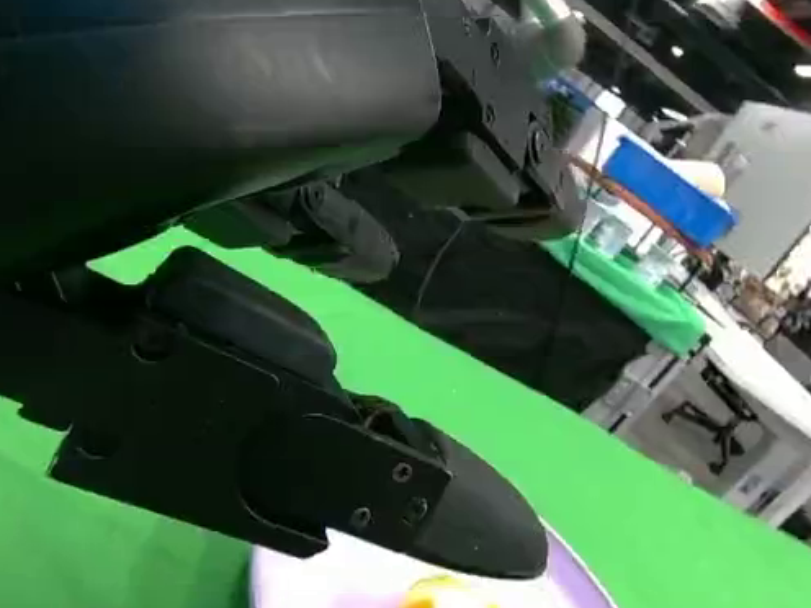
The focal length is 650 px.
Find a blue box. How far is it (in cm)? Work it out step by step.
Pixel: (690, 210)
Endpoints: (613, 154), (722, 234)
Span in pixels = sqrt((722 - 613)^2 + (234 - 154)^2) = 135 px
Actual span ≈ 23.5 cm
Distance from the camera = focal length * actual span / span in pixels = 650 * 23.5 / 135 = 113.1 cm
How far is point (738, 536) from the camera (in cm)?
59.7
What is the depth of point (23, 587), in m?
0.192
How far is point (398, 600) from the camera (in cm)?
27.3
